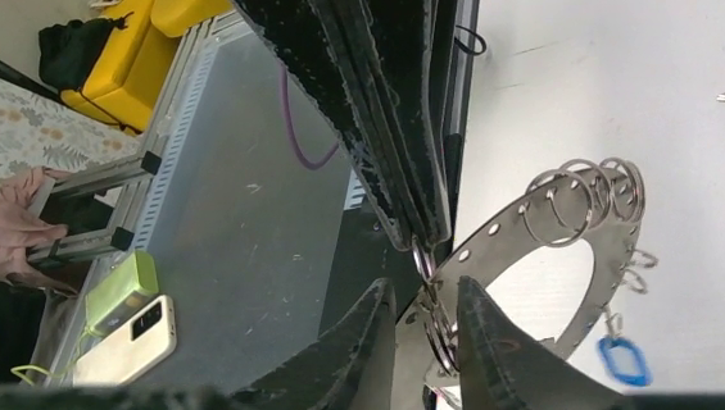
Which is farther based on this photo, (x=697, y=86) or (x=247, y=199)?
(x=247, y=199)

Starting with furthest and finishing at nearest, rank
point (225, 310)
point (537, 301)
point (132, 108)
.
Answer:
point (132, 108)
point (225, 310)
point (537, 301)

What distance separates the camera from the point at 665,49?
451 millimetres

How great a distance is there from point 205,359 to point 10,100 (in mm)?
2169

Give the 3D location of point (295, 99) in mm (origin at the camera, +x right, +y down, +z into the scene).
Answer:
(-84, -137, 740)

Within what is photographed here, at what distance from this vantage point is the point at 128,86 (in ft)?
7.755

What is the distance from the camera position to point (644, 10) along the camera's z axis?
1.580 feet

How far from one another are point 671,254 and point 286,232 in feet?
1.303

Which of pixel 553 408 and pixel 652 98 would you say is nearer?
pixel 553 408

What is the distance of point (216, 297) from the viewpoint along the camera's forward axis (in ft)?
2.117

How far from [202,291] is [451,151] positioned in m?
0.337

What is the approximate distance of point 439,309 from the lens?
0.513ft

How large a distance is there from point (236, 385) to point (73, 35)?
2380 millimetres

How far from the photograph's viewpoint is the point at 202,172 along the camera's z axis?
0.790m

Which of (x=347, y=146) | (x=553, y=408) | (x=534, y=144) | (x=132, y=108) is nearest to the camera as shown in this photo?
(x=553, y=408)

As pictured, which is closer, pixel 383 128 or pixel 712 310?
pixel 383 128

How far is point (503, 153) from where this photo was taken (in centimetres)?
50.1

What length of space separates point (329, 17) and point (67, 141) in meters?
2.625

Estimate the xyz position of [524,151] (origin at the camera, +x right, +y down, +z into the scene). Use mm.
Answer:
(147, -48, 489)

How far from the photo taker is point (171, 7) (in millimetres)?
2389

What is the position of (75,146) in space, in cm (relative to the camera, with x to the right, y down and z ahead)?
(-117.9, -23.9, 245.6)

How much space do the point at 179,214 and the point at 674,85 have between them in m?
0.615

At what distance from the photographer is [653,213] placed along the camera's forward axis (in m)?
0.392
